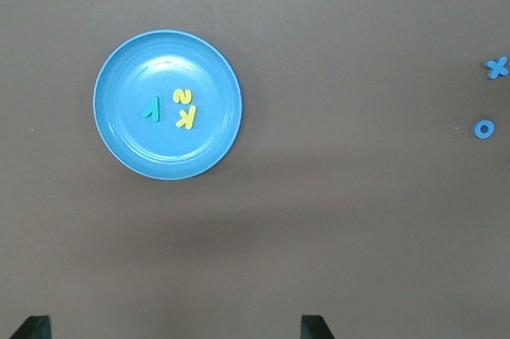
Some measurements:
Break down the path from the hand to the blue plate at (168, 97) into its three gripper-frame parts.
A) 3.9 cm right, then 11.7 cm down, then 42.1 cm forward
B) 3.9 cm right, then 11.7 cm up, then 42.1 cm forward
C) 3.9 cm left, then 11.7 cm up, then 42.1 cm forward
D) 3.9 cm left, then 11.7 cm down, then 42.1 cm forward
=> C
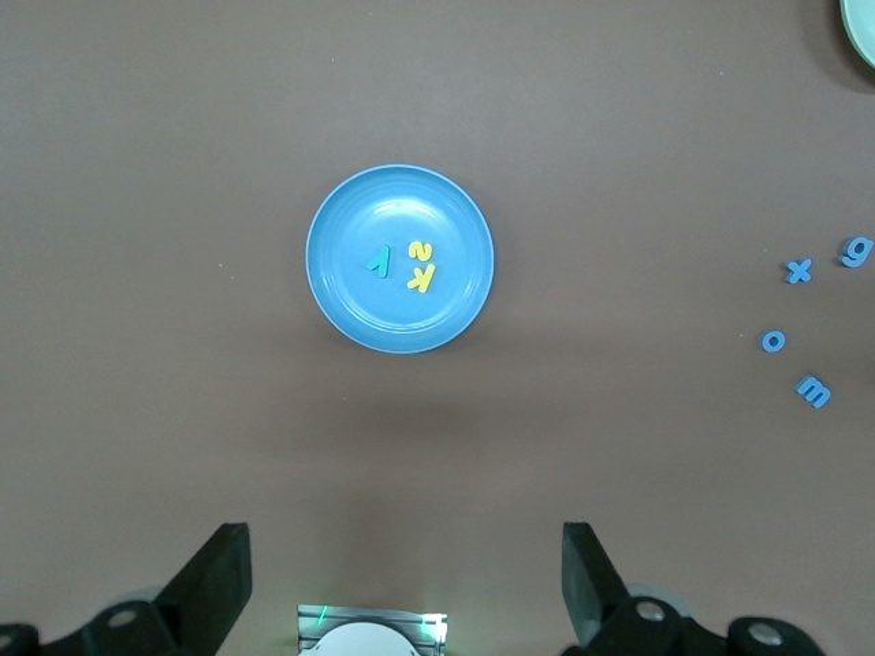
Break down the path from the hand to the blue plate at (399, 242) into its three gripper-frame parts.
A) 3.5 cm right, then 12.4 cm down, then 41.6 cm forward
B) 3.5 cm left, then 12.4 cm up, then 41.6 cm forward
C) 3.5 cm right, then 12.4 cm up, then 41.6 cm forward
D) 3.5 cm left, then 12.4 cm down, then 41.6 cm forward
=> B
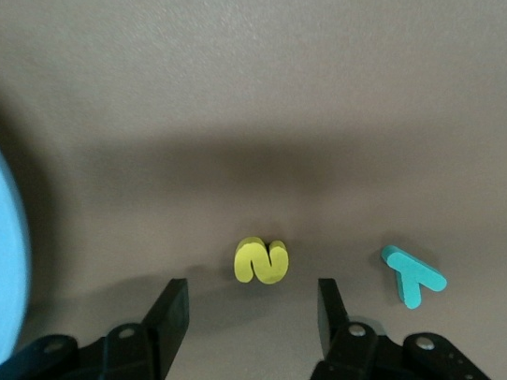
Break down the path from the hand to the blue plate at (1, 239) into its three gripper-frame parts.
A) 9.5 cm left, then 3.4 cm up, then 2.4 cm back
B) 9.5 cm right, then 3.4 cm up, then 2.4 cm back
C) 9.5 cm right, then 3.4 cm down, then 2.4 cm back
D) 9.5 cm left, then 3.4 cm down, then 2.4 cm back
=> A
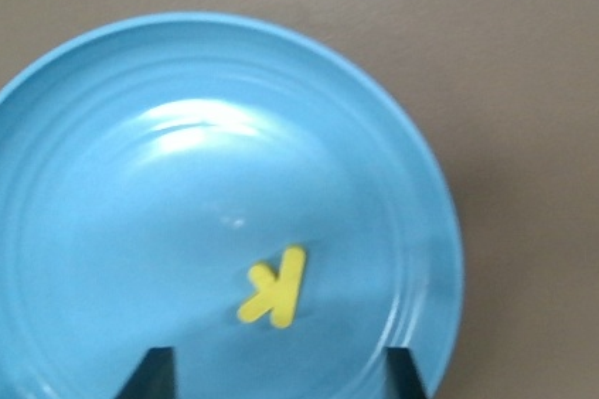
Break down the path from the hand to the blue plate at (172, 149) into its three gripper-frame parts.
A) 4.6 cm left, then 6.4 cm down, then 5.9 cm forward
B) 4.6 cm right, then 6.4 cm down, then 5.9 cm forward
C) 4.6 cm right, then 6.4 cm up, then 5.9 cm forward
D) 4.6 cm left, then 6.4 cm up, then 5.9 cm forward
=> D
